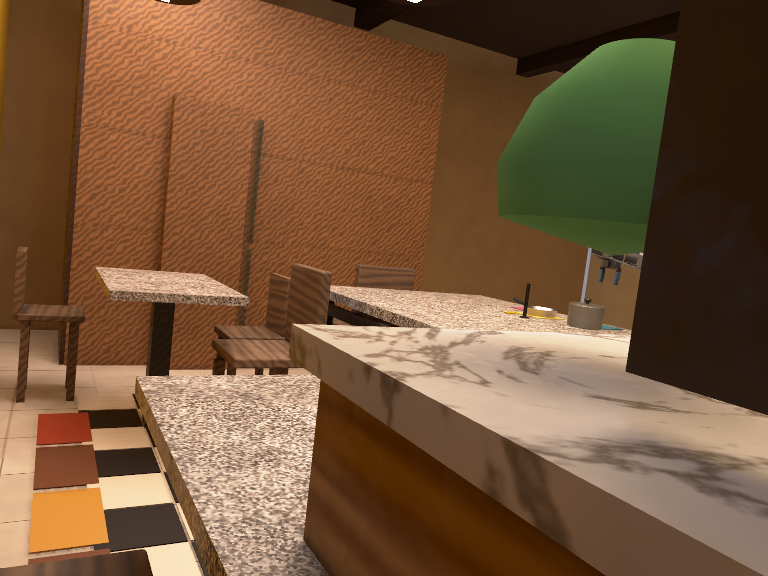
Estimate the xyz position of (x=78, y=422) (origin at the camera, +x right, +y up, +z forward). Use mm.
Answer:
(-1542, -679, 3085)

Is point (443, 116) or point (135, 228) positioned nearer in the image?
point (135, 228)

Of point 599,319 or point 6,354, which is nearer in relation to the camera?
point 599,319

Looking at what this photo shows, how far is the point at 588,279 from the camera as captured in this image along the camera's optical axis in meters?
8.248

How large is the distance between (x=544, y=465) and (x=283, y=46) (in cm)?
469.5

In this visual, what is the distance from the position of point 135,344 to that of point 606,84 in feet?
14.059

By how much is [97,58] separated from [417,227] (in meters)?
2.711

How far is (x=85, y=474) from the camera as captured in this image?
2.510m

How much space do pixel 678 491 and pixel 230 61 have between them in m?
4.600

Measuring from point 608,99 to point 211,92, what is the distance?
4.228m

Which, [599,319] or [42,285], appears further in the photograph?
[42,285]

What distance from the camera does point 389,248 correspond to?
5203mm

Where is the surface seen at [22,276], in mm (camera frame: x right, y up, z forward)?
(-1907, 61, 3224)

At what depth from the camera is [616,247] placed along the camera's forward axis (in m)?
0.645

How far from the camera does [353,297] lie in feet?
10.522

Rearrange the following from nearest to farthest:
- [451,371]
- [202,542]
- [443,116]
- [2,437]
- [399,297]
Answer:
[451,371] < [202,542] < [2,437] < [399,297] < [443,116]

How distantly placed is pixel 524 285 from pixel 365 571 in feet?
23.735

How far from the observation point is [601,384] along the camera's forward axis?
1.851 ft

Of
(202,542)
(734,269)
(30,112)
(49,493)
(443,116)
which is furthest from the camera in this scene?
(443,116)

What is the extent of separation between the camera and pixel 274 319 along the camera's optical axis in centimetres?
356.2

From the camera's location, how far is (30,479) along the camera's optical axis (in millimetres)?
2429

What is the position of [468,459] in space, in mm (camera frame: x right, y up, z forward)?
(56, -113, 402)

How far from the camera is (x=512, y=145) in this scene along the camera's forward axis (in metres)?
0.647
